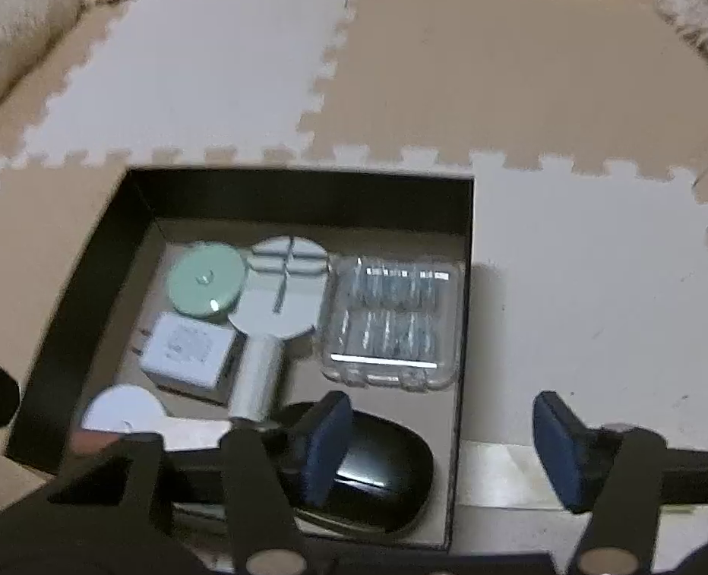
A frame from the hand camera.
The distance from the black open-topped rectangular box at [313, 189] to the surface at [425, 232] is 7 centimetres.
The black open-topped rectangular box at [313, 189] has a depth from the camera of 30 centimetres.
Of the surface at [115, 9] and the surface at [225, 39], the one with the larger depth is the surface at [115, 9].
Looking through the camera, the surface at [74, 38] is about 57 centimetres away.
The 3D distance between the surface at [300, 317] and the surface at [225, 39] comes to 34 centimetres.
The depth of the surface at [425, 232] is 31 centimetres.
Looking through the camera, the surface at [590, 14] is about 48 centimetres away.
